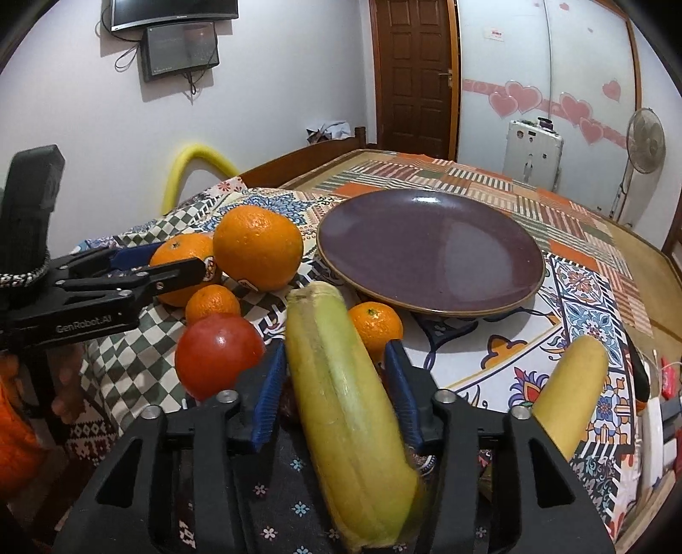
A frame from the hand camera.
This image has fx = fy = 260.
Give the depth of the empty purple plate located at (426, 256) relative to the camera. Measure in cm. 20.5 cm
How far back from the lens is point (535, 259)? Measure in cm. 16.7 cm
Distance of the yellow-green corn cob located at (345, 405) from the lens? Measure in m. 0.082 m
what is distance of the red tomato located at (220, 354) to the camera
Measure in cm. 10.4 cm
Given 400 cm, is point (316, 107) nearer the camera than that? yes
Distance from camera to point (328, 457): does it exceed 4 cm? yes
